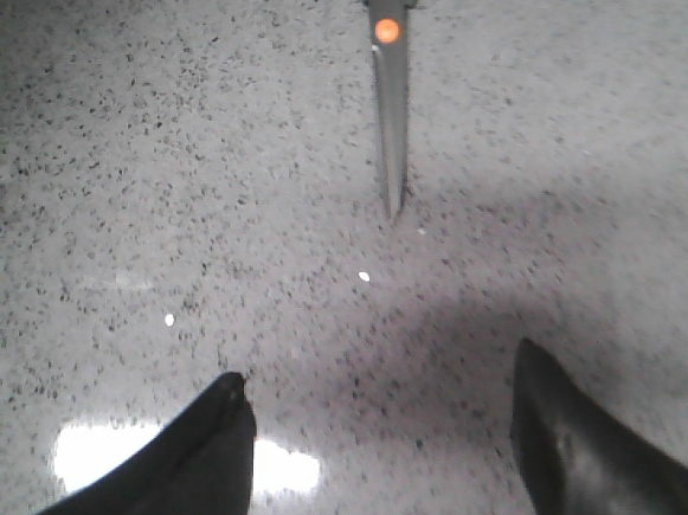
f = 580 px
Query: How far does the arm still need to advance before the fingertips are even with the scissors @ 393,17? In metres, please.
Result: 0.173 m
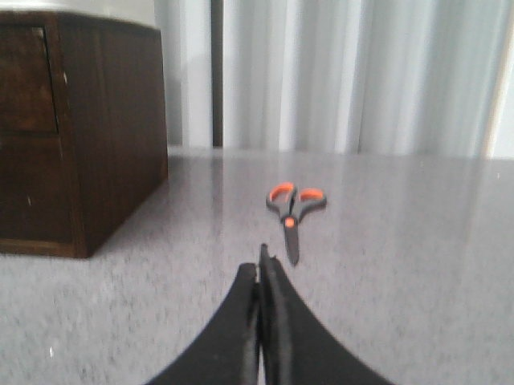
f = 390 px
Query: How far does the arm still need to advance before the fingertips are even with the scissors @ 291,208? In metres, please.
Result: 0.349 m
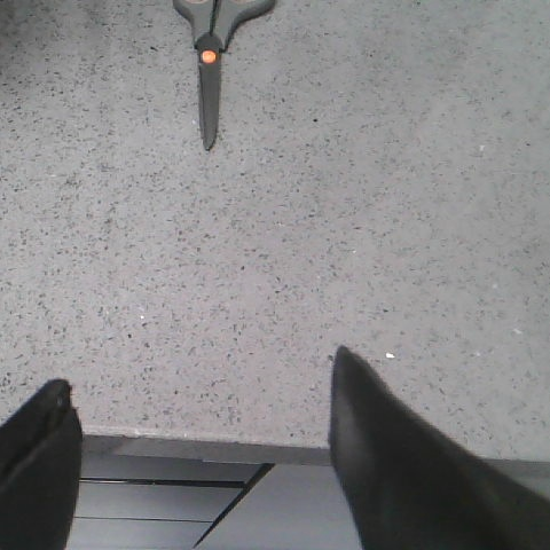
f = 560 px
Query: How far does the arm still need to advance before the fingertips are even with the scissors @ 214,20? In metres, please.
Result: 0.355 m
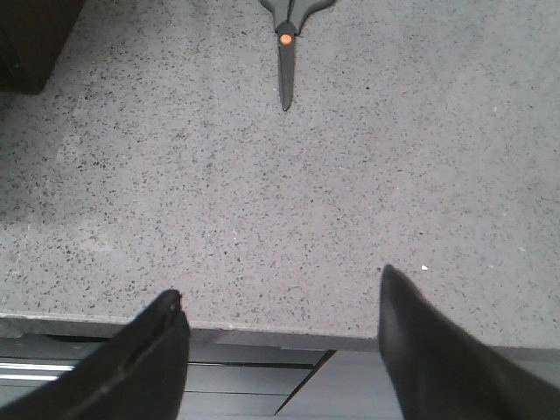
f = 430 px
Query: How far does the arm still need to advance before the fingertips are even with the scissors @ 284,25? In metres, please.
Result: 0.336 m
